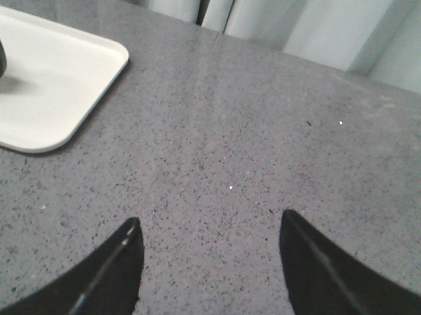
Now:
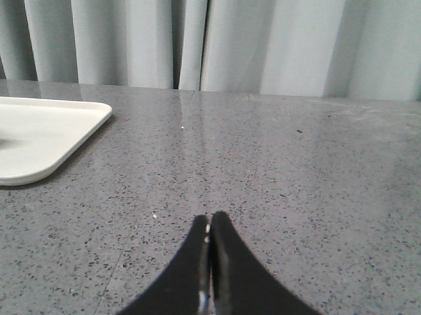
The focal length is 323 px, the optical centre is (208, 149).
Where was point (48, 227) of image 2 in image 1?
[60, 212]
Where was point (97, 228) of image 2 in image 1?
[103, 222]
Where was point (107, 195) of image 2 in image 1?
[115, 180]
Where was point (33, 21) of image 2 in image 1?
out of view
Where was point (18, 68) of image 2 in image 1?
out of view
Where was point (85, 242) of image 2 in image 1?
[92, 237]
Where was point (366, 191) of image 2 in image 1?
[345, 219]
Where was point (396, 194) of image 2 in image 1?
[371, 229]
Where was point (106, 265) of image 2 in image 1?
hidden
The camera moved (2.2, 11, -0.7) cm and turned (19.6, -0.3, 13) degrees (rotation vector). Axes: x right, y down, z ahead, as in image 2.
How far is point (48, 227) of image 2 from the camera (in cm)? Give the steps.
Match in image 1: (60, 212)
Lens distortion: small
Without the rotation = (60, 212) rotated by (-19.6, 0.3, -13) degrees = (73, 378)
Disparity in y = 378 - 227 = 151 px
Pixels from centre = 378 - 149 = 229 px
Depth = (focal length * move down - pixels from centre * move ahead) / disparity = (323 * 11 - 229 * (-0.7)) / 151 = (3553 - (-160.3)) / 151 = 3713.3 / 151 = 24.6 cm
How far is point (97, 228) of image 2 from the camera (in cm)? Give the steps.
Match in image 1: (103, 222)
Lens distortion: small
Without the rotation = (103, 222) rotated by (-19.6, 0.3, -13) degrees = (124, 380)
Disparity in y = 380 - 228 = 152 px
Pixels from centre = 380 - 149 = 231 px
Depth = (focal length * move down - pixels from centre * move ahead) / disparity = (323 * 11 - 231 * (-0.7)) / 152 = (3553 - (-161.7)) / 152 = 3714.7 / 152 = 24.4 cm
